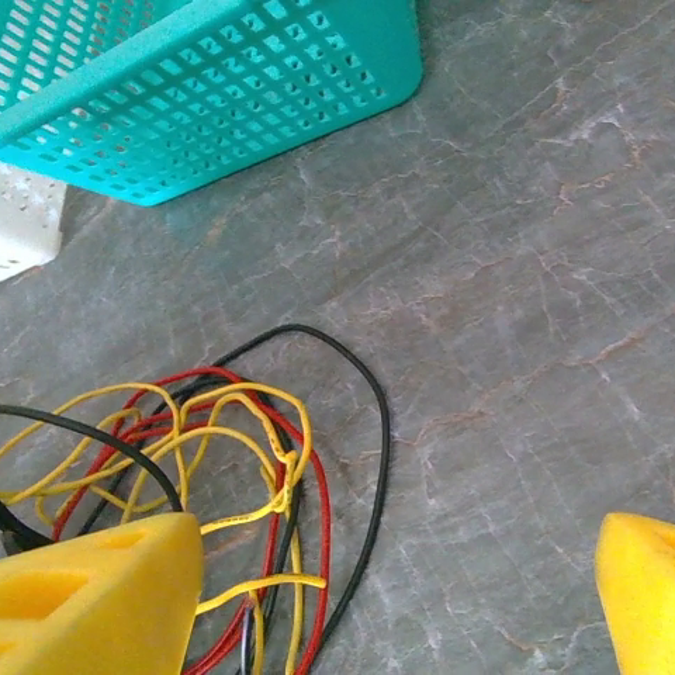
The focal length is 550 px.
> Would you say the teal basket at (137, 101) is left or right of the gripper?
Left!
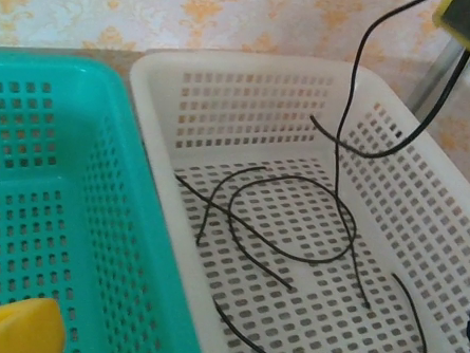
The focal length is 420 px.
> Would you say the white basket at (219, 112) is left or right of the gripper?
Left!
